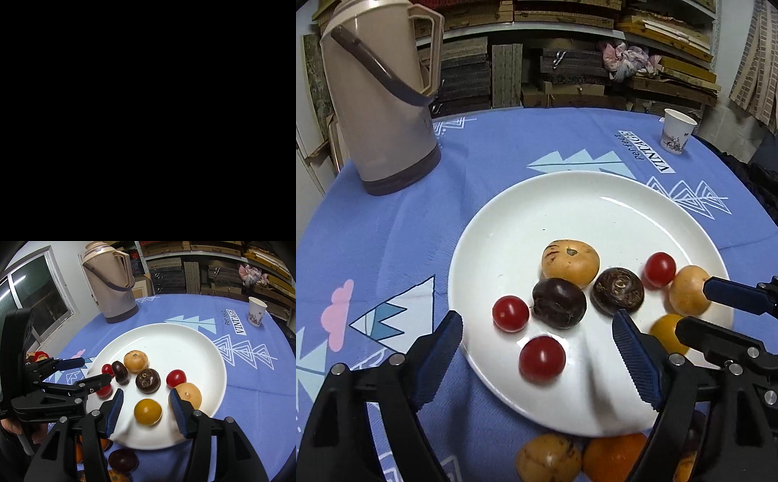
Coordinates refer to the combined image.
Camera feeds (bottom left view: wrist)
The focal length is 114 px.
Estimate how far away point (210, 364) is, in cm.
17.5
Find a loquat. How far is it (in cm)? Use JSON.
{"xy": [190, 395], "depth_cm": 12.6}
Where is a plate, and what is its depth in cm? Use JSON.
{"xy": [185, 344], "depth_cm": 23.1}
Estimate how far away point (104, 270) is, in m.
0.279
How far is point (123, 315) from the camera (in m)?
0.422
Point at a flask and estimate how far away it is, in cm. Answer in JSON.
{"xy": [111, 287], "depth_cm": 31.6}
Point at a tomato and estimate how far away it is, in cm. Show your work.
Pixel: (176, 379)
Edge pixels: (166, 382), (185, 374)
Apparent size = √((185 − 166)² + (382 − 374)²) = 21 px
Actual size ≈ 3.1 cm
Depth = focal length × actual size ÷ apparent size = 114 × 3.1 ÷ 21 = 16.8 cm
